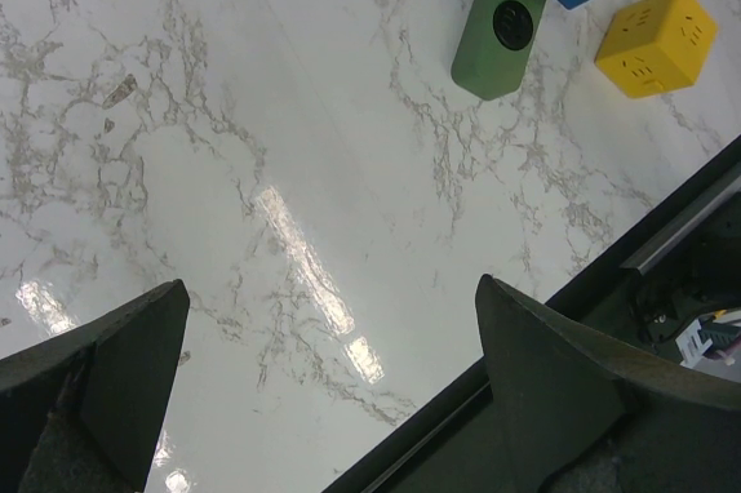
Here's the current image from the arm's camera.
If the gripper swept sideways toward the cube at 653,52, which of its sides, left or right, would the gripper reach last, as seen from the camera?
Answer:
right
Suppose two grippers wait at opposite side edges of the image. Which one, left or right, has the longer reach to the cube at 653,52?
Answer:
left
